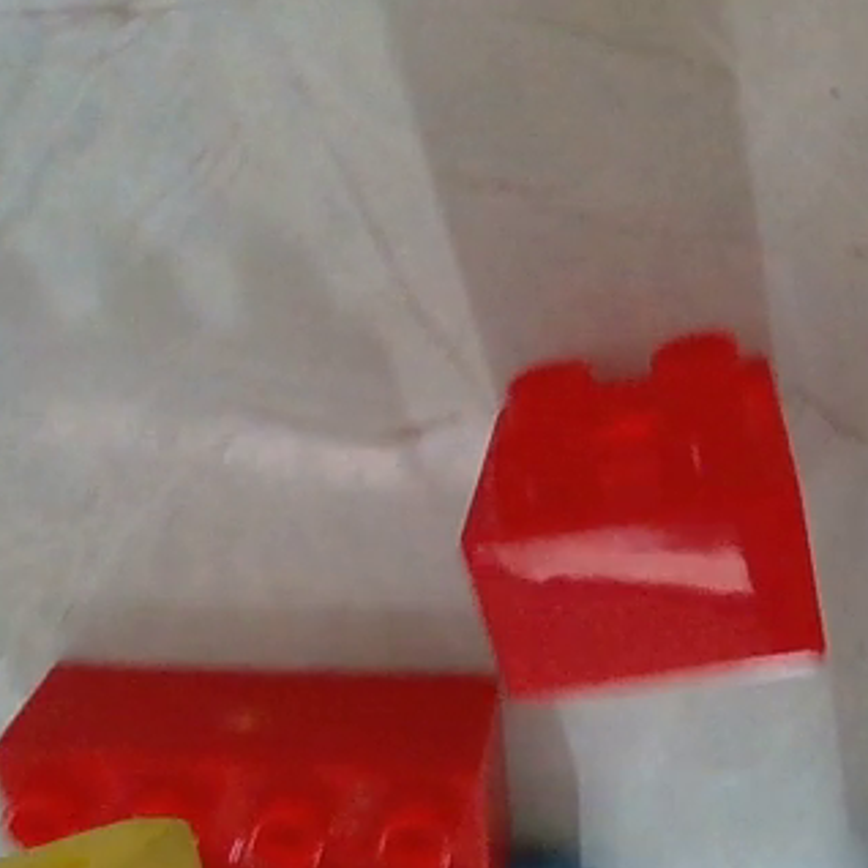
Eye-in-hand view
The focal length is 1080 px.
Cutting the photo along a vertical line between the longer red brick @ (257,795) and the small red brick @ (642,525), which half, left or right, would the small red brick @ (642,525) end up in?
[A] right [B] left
[A]
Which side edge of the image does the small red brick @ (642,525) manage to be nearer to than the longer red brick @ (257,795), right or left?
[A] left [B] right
[B]
